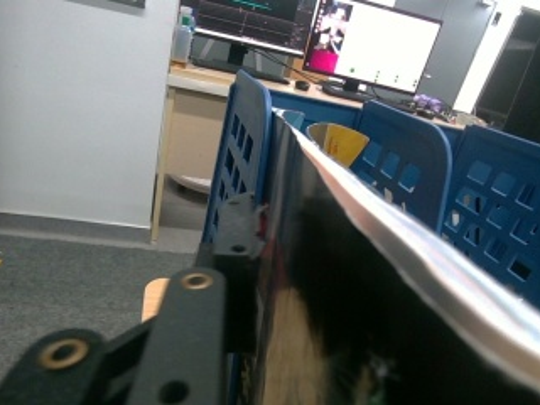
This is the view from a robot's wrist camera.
Which one is more distant from the lens: the point at (184, 235) or the point at (196, 68)?
point at (184, 235)

Distance from camera: which is greater, the point at (331, 58) or the point at (186, 115)?
point at (331, 58)

Need the farther of the point at (505, 19) and the point at (188, 88) from the camera.
point at (505, 19)

Distance of the point at (500, 98) from the lens in cm? Number only.
231

How far is the point at (188, 88) from the point at (186, 115) in cm? Number only.
11

I'd like to know the distance between the point at (196, 68) and the point at (331, 58). I need it in cm. Number only.
73

What's the straight distance from the point at (505, 19) over to the point at (500, 98) in cm? Number only.
68

